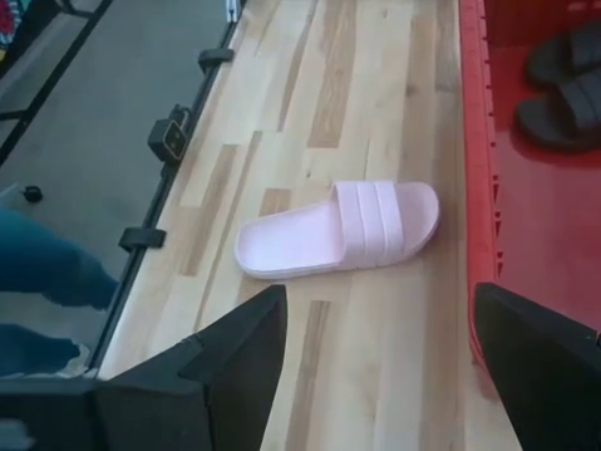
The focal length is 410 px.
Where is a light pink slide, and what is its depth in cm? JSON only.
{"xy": [363, 230], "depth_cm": 45.2}
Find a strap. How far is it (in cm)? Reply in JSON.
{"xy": [600, 40], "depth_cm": 53.1}
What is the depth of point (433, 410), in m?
0.41
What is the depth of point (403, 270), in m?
0.48
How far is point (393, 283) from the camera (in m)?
0.48
